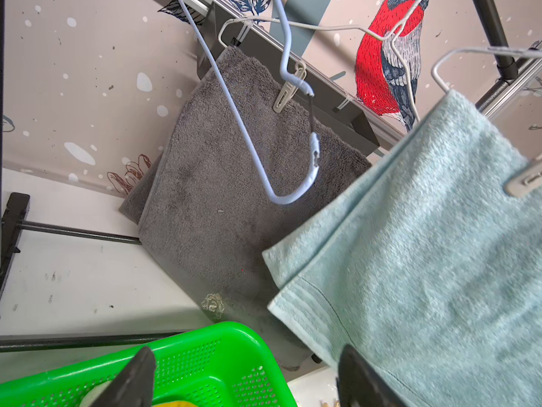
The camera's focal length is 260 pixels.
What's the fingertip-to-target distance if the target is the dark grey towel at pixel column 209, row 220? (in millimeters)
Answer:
Approximately 359 mm.
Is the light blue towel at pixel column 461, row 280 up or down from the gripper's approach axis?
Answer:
Down.
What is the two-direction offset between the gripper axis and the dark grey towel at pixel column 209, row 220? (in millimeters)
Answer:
Left by 61 mm, down by 131 mm.
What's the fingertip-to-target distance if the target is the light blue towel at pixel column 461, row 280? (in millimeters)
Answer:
Approximately 267 mm.
